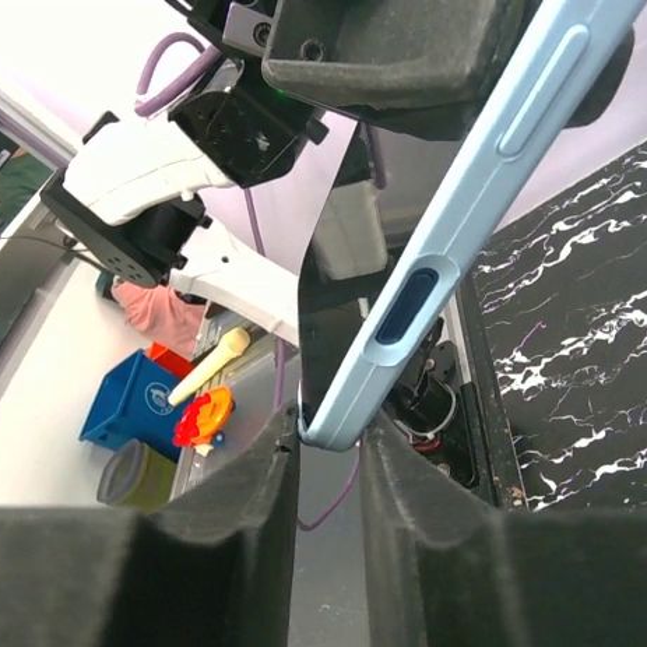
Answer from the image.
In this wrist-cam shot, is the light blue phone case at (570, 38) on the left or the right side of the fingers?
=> right
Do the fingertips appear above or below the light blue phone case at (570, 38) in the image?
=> below
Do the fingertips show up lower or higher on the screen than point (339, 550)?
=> higher
